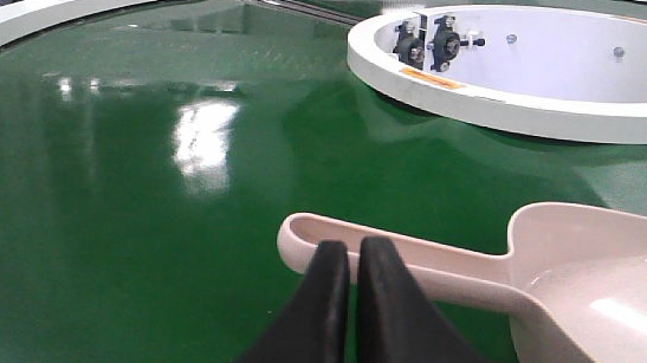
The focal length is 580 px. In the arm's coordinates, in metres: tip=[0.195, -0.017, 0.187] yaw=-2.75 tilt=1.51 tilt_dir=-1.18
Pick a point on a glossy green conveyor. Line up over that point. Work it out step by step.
Glossy green conveyor: pixel (170, 229)
Where the gripper would land: below the picture
Error right in the picture ≈ -0.125 m
Error up in the picture ≈ 0.269 m
Picture right, in the arm's axes = (cos(yaw), sin(yaw)) = (cos(-2.75), sin(-2.75)) = (-0.924, -0.382)
Picture up, in the arm's axes = (-sin(yaw), cos(yaw)) = (0.382, -0.924)
Move = error right · picture right + error up · picture up = -0.125 · (-0.924, -0.382) + 0.269 · (0.382, -0.924) = (0.218, -0.201) m
Goal = tip + move = (0.195, -0.017) + (0.218, -0.201) = (0.413, -0.218) m
Distance to move = √(0.218² + (-0.201)²) = 0.297 m
Lined up before the move (within 0.02 m)? 0.297 ≥ 0.02, so no
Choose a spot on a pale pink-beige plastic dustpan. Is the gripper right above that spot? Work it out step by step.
Pale pink-beige plastic dustpan: pixel (607, 312)
Where the gripper would land: below the picture
Error right in the picture ≈ 0.167 m
Error up in the picture ≈ 0.184 m
Picture right, in the arm's axes = (cos(yaw), sin(yaw)) = (cos(-2.75), sin(-2.75)) = (-0.924, -0.382)
Picture up, in the arm's axes = (-sin(yaw), cos(yaw)) = (0.382, -0.924)
Move = error right · picture right + error up · picture up = 0.167 · (-0.924, -0.382) + 0.184 · (0.382, -0.924) = (-0.084, -0.234) m
Goal = tip + move = (0.195, -0.017) + (-0.084, -0.234) = (0.111, -0.251) m
Distance to move = √((-0.084)² + (-0.234)²) = 0.249 m
Lined up (within 0.02 m)? 0.249 ≥ 0.02, so no
